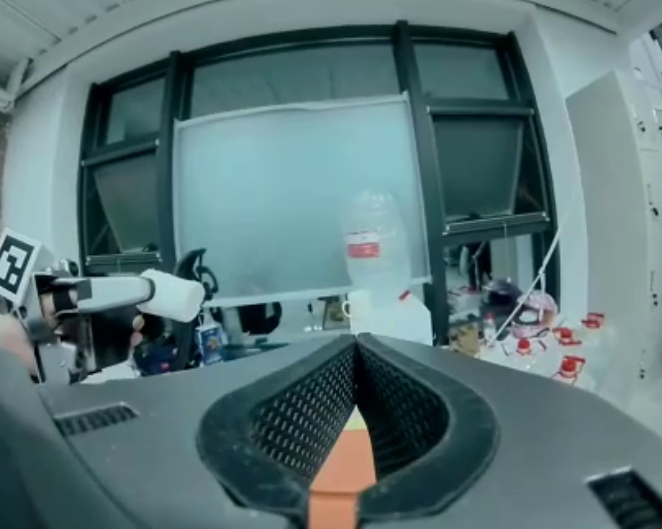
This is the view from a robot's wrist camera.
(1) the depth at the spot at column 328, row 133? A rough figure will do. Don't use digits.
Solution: one hundred forty centimetres
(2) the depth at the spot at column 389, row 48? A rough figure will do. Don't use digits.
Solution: one hundred thirty-five centimetres
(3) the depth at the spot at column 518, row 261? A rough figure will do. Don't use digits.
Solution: one hundred seventy-eight centimetres
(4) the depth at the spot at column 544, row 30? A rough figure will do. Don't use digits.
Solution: eighty-four centimetres
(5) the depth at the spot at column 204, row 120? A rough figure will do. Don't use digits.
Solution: one hundred forty-two centimetres
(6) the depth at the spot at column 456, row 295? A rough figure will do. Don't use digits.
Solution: one hundred ninety-seven centimetres
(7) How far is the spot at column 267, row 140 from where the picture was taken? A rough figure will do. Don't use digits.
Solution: one hundred forty-three centimetres
